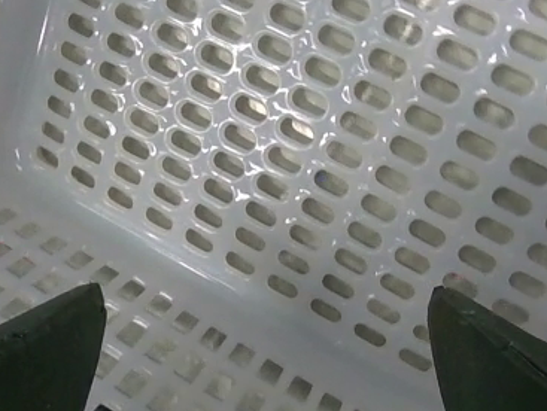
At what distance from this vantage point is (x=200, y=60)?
7.35 inches

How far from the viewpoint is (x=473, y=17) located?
0.517 feet

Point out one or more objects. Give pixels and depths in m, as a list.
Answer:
- white slotted plastic basket (288, 100): 0.180 m

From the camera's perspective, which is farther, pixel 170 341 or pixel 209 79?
pixel 170 341

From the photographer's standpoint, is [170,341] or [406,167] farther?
[170,341]

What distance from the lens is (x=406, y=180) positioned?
0.173 meters

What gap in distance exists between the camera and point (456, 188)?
0.168 m

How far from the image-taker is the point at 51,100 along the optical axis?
20.9 centimetres

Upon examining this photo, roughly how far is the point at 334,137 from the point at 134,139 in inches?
2.74

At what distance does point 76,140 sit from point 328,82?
93 millimetres

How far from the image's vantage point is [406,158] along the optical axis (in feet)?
0.565

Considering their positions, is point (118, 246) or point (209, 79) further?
point (118, 246)

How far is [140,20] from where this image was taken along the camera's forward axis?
0.624 feet

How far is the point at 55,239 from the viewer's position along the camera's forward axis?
0.222m

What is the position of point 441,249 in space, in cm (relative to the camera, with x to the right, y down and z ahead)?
(5.0, 1.3, 17.3)

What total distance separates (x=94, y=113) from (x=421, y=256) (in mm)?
119

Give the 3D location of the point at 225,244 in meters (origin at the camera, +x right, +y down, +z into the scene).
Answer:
(-0.016, 0.013, 0.199)

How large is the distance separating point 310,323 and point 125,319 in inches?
2.83
